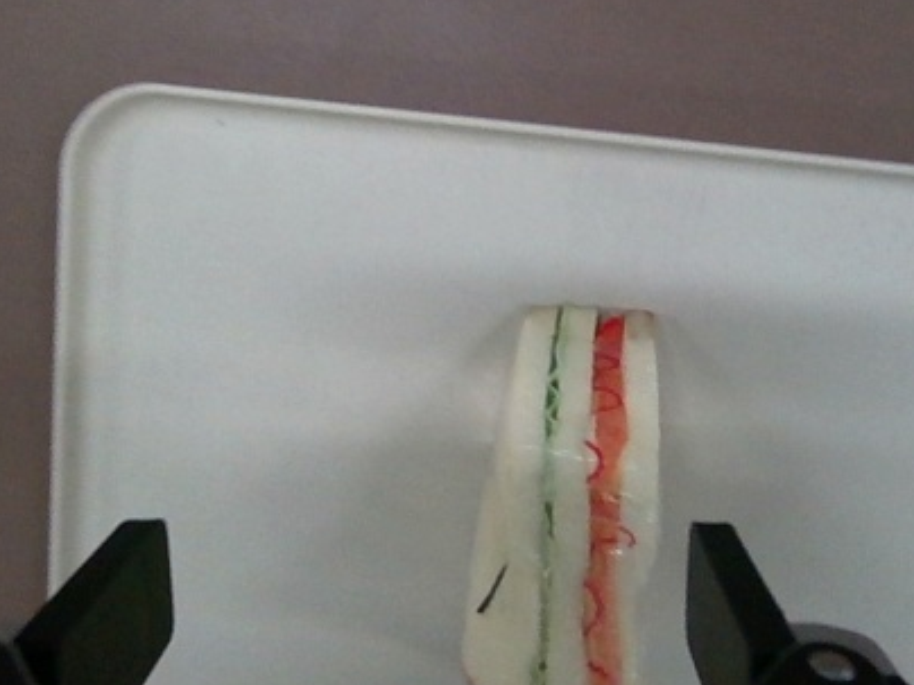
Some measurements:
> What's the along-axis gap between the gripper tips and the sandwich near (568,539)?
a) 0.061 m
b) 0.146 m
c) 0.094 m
c)
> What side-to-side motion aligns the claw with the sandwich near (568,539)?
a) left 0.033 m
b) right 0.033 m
b)
